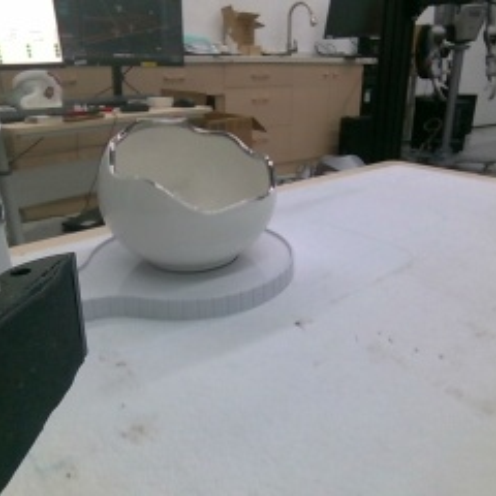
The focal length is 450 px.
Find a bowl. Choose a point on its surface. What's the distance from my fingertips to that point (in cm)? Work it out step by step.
Where the fingertips would meet: pixel (290, 277), depth ≈ 11.4 cm
Bowl: pixel (187, 187), depth ≈ 39.3 cm
Forward = object depth - fingertip depth = 39.3 - 11.4 = 27.9 cm
Right of the fingertips ≈ -6.7 cm
Down from the fingertips ≈ -6.1 cm
Straight-line distance = √(forward² + right² + down²) = √(27.9² + (-6.7)² + (-6.1)²) = 29.3 cm
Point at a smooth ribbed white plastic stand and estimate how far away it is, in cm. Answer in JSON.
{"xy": [129, 288], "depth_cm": 31.4}
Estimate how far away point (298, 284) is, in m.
0.35
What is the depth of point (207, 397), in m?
0.23
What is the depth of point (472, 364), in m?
0.26
